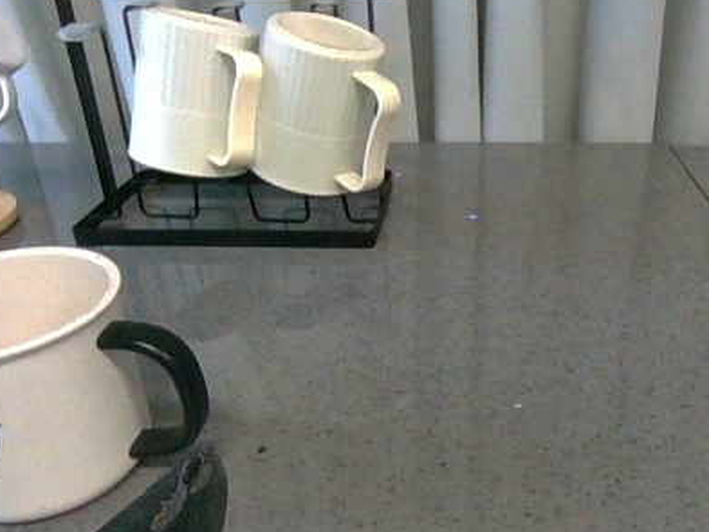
Camera distance of point (408, 132)? Report lengths in mm. A rough figure will do. Return JSON.
=> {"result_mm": 751}
Depth reading at point (377, 217)? Report lengths in mm. A rough figure will do. Return JSON.
=> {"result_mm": 550}
I want to know how far point (55, 448) is from point (377, 217). Report lengths in mm. A rough figure will do. Return JSON.
=> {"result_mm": 312}
Looking at this photo, what's the depth of point (76, 238)? Report lengths in mm. A rough figure will do. Return JSON.
=> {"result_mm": 565}
How far away does point (352, 78) sit from the point where this was shot? Report lengths in mm. A rough figure will do. Return JSON.
=> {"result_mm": 450}
